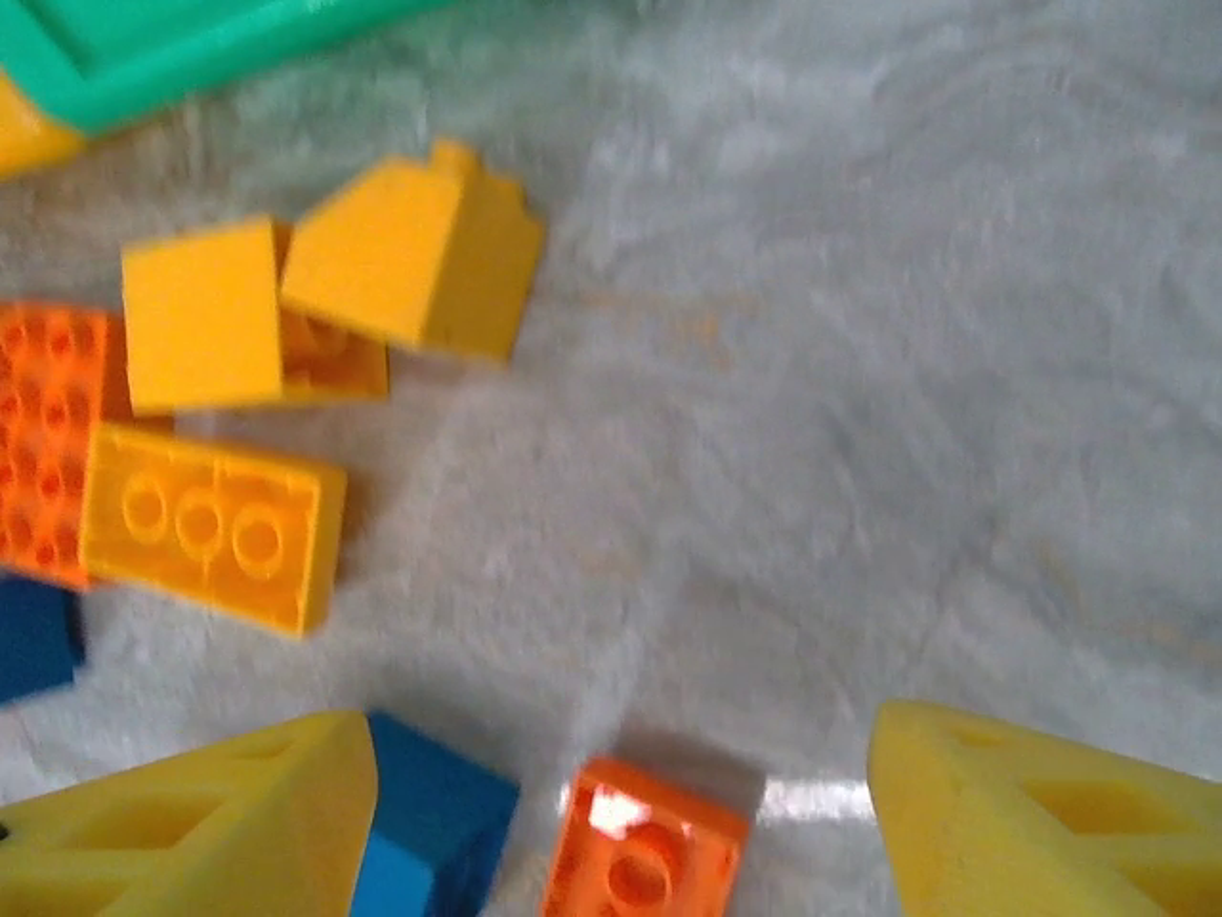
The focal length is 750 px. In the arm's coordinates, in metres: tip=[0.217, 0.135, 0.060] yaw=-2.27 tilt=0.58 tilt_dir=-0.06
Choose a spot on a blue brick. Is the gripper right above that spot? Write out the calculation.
Blue brick: pixel (443, 812)
Where the gripper would land: (717, 651)
Offset right in the picture ≈ -0.049 m
Offset up in the picture ≈ -0.029 m
Picture right, in the arm's axes = (cos(yaw), sin(yaw)) = (cos(-2.27), sin(-2.27)) = (-0.644, -0.765)
Picture up, in the arm's axes = (-sin(yaw), cos(yaw)) = (0.765, -0.644)
Move = offset right × picture right + offset up × picture up = -0.049 × (-0.644, -0.765) + (-0.029) × (0.765, -0.644) = (0.009, 0.056) m
Goal = tip + move = (0.217, 0.135) + (0.009, 0.056) = (0.226, 0.191) m
Length of the move = √(0.009² + 0.056²) = 0.057 m
Lined up (within 0.02 m)? 0.057 ≥ 0.02, so no
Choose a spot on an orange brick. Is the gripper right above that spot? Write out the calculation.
Orange brick: pixel (652, 849)
Where the gripper would land: (717, 651)
Offset right in the picture ≈ -0.010 m
Offset up in the picture ≈ -0.032 m
Picture right, in the arm's axes = (cos(yaw), sin(yaw)) = (cos(-2.27), sin(-2.27)) = (-0.644, -0.765)
Picture up, in the arm's axes = (-sin(yaw), cos(yaw)) = (0.765, -0.644)
Move = offset right × picture right + offset up × picture up = -0.010 × (-0.644, -0.765) + (-0.032) × (0.765, -0.644) = (-0.018, 0.028) m
Goal = tip + move = (0.217, 0.135) + (-0.018, 0.028) = (0.199, 0.163) m
Length of the move = √((-0.018)² + 0.028²) = 0.033 m
Lined up (within 0.02 m)? 0.033 ≥ 0.02, so no
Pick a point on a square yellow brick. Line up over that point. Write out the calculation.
Square yellow brick: pixel (214, 342)
Where the gripper would land: (717, 651)
Offset right in the picture ≈ -0.085 m
Offset up in the picture ≈ 0.059 m
Picture right, in the arm's axes = (cos(yaw), sin(yaw)) = (cos(-2.27), sin(-2.27)) = (-0.644, -0.765)
Picture up, in the arm's axes = (-sin(yaw), cos(yaw)) = (0.765, -0.644)
Move = offset right × picture right + offset up × picture up = -0.085 × (-0.644, -0.765) + 0.059 × (0.765, -0.644) = (0.100, 0.027) m
Goal = tip + move = (0.217, 0.135) + (0.100, 0.027) = (0.317, 0.162) m
Length of the move = √(0.100² + 0.027²) = 0.104 m
Lined up before the move (within 0.02 m)? 0.104 ≥ 0.02, so no
